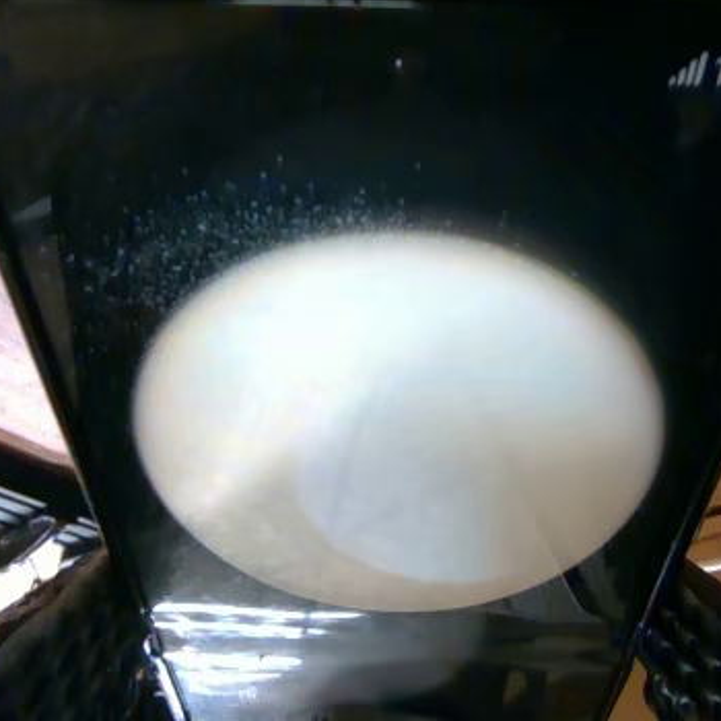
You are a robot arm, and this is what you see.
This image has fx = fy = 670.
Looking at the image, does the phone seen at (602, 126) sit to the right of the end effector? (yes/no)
yes
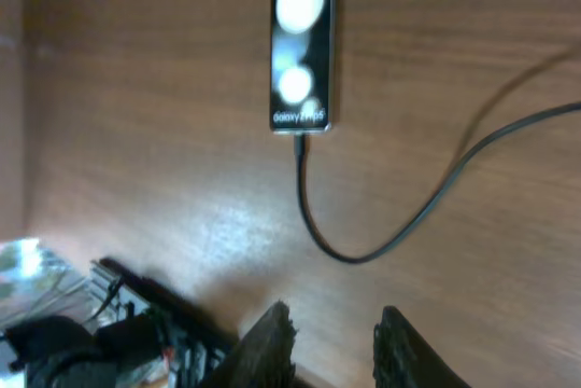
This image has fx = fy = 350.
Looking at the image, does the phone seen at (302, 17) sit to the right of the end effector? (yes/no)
no
